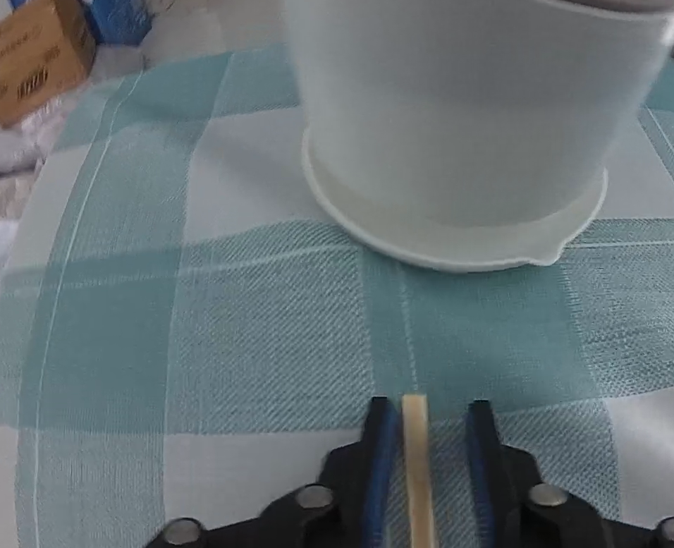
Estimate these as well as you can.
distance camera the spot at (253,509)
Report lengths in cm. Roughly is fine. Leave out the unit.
11
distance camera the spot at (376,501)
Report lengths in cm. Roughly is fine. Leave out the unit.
8
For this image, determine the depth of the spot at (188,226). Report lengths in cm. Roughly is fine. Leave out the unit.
16
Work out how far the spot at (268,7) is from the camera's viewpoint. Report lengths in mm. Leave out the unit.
1056
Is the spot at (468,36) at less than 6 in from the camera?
yes
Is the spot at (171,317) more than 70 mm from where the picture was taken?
yes
